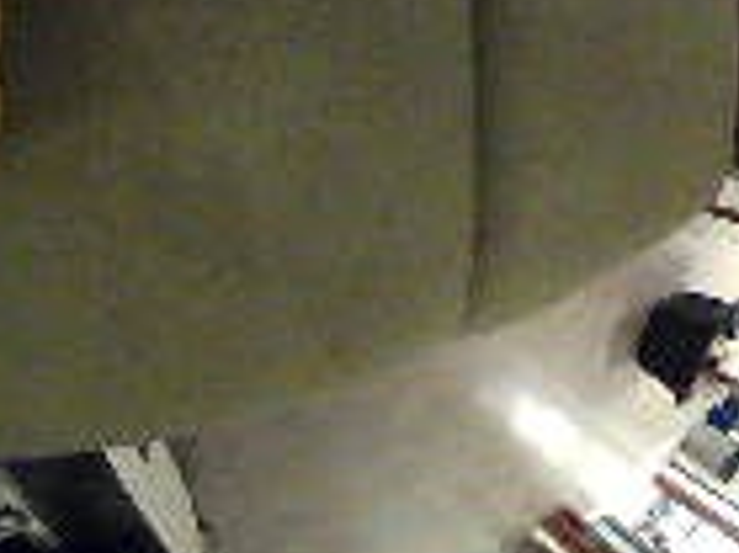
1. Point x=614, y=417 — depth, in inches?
70.4
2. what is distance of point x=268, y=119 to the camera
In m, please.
0.164
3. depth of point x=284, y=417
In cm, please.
87.5
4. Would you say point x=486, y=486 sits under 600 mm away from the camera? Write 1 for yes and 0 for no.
0
